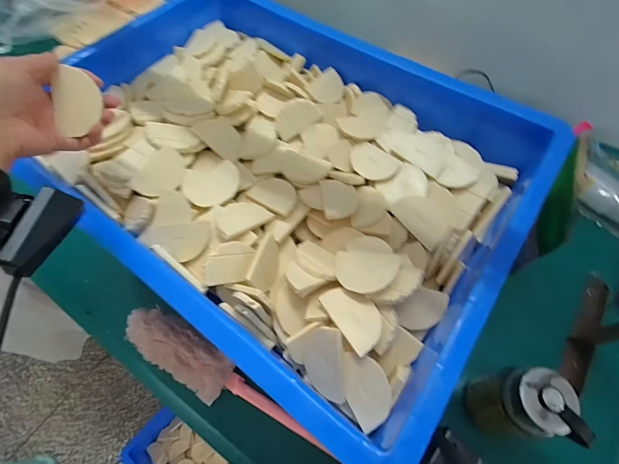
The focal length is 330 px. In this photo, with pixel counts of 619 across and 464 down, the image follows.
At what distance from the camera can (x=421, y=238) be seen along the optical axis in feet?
1.22

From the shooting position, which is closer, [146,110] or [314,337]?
[314,337]

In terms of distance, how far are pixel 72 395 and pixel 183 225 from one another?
3.926 ft

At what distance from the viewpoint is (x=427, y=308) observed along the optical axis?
13.49 inches

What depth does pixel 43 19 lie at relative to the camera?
3.076 ft

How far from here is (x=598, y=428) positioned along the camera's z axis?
46.4 cm

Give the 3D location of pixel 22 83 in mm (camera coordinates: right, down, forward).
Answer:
(-234, -123, 294)

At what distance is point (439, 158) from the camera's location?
1.325 ft

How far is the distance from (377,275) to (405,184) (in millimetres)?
137

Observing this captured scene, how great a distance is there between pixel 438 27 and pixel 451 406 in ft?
3.07

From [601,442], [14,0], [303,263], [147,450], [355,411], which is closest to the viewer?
[355,411]

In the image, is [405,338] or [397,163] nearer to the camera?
[405,338]

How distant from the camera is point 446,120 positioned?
0.47m

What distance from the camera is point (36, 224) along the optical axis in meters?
0.28

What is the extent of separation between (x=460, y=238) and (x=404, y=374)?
0.16m

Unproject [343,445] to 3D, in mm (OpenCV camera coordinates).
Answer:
(26, 152, 242)

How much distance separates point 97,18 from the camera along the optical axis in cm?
97.8

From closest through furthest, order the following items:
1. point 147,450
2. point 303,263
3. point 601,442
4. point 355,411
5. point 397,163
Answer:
point 355,411
point 303,263
point 397,163
point 601,442
point 147,450

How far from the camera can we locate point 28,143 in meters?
0.30

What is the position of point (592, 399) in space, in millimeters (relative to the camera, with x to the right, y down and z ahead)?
(435, 257, 480)

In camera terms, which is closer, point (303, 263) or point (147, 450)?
point (303, 263)

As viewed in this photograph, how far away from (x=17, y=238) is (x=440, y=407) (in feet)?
1.12

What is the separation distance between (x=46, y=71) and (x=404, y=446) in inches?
17.24
